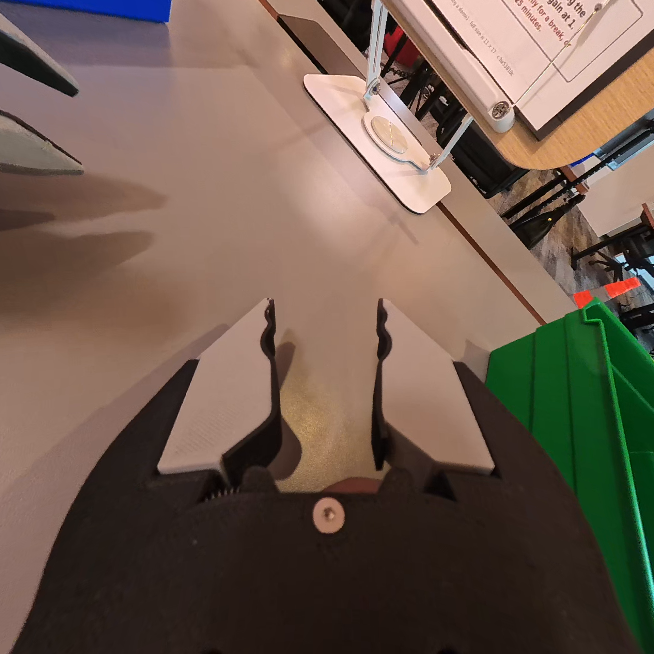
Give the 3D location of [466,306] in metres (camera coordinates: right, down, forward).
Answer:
(0.163, -0.024, 0.322)

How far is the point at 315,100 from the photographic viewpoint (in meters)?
0.328

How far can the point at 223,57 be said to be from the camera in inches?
10.88

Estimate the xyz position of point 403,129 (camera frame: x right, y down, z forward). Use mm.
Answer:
(117, -302, 420)

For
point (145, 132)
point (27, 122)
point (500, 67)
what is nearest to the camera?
point (27, 122)

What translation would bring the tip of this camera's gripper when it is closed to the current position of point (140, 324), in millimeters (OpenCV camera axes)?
(-100, 13, -5)

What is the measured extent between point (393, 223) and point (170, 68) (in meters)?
0.246

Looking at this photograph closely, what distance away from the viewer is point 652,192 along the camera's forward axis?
4.261m

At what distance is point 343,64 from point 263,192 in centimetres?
34.9

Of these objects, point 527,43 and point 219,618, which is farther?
point 527,43

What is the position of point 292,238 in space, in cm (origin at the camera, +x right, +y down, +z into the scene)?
(-2.9, -7.3, 22.7)

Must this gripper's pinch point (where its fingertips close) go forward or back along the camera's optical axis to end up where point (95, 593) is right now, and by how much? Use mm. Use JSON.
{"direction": "back", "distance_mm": 109}

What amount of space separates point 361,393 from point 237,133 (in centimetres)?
24.9

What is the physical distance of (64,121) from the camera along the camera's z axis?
0.171 metres

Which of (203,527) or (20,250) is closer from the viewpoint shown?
(203,527)

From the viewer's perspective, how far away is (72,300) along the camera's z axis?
0.137 m

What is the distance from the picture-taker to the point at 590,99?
0.215m

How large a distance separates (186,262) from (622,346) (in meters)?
0.367

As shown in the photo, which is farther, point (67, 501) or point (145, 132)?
point (145, 132)

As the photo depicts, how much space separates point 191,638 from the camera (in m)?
0.037

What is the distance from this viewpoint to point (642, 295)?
14.087 ft

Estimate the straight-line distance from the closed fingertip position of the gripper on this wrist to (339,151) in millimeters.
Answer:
249

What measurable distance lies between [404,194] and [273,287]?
24.4cm

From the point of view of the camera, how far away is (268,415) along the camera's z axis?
7.3cm

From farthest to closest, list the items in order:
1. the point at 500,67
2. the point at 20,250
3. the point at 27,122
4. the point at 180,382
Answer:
the point at 500,67, the point at 27,122, the point at 20,250, the point at 180,382

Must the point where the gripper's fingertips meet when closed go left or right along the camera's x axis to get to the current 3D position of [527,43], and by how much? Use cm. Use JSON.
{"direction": "right", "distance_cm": 15.8}

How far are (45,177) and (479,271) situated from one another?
0.427m
